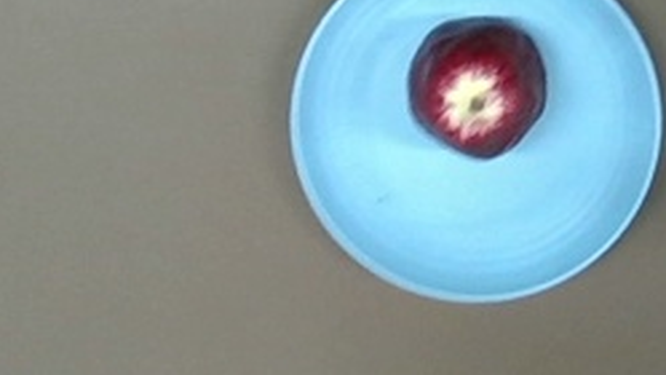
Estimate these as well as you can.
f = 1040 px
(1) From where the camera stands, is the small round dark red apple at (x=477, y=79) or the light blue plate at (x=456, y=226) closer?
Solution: The small round dark red apple
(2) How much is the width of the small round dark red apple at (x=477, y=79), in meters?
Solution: 0.066 m
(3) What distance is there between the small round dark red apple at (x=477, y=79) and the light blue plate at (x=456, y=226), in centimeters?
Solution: 12.6 cm
